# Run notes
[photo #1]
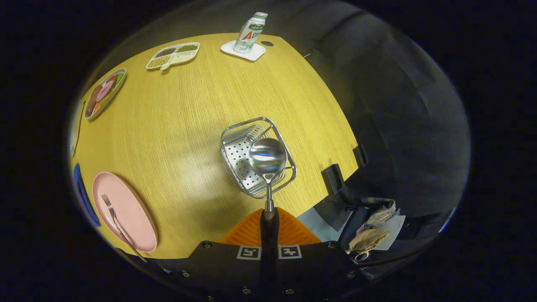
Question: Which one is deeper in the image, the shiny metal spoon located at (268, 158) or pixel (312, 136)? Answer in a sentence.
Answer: Comparing how far pixel (312, 136) and the shiny metal spoon located at (268, 158) are from the camera, the farther is pixel (312, 136).

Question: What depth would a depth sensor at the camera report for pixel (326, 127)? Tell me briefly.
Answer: The depth at pixel (326, 127) is 38.0 centimeters.

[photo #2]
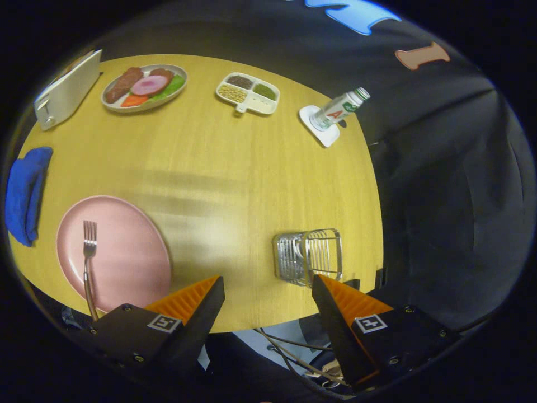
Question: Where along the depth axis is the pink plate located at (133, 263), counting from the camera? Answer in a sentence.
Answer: From where the picture was taken, the pink plate located at (133, 263) is about 20.3 centimeters away.

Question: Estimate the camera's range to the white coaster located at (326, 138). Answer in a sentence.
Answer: The depth at the white coaster located at (326, 138) is 50.6 centimeters.

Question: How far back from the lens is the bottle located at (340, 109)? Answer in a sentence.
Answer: The estimated depth of the bottle located at (340, 109) from the camera is 41.4 centimeters.

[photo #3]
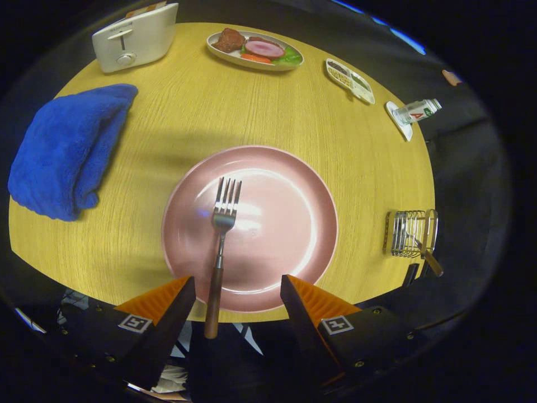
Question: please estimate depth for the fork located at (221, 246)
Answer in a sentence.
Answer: The camera sees the fork located at (221, 246) at a depth of 18.4 centimeters.

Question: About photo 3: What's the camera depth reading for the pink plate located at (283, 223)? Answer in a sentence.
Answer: The estimated depth of the pink plate located at (283, 223) from the camera is 22.5 centimeters.

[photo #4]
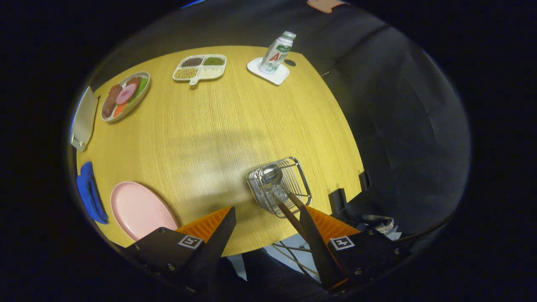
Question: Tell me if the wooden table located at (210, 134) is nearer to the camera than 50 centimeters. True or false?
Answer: True

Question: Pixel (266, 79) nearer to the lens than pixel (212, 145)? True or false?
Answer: False

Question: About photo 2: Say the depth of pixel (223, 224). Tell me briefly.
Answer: The distance from the camera to pixel (223, 224) is 29.9 centimeters.

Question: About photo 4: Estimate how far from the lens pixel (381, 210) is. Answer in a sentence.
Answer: From where the picture was taken, pixel (381, 210) is about 71.7 centimeters away.

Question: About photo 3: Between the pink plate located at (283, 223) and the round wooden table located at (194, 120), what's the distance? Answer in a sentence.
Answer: The distance from the pink plate located at (283, 223) to the round wooden table located at (194, 120) is 19.4 centimeters.

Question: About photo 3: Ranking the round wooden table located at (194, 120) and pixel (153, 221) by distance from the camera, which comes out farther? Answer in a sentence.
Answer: Comparing how far the round wooden table located at (194, 120) and pixel (153, 221) are from the camera, the farther is the round wooden table located at (194, 120).

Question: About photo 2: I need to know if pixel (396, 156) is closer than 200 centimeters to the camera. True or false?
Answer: True

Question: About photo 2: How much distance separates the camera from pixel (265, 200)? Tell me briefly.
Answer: The distance from the camera to pixel (265, 200) is 35.3 centimeters.

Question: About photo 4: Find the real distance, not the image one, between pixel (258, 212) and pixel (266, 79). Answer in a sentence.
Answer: Measured in 3D, the distance from pixel (258, 212) to pixel (266, 79) is 45.1 centimeters.

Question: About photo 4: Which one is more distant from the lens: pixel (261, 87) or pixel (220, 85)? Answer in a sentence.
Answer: Of the pair pixel (261, 87) and pixel (220, 85), the one farther out is pixel (261, 87).

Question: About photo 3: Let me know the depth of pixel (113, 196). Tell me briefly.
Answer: The camera is separated from pixel (113, 196) by 15.6 centimeters.

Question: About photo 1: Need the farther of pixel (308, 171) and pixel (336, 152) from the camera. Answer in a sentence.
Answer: Measured from the camera, the farther of pixel (308, 171) and pixel (336, 152) is pixel (336, 152).

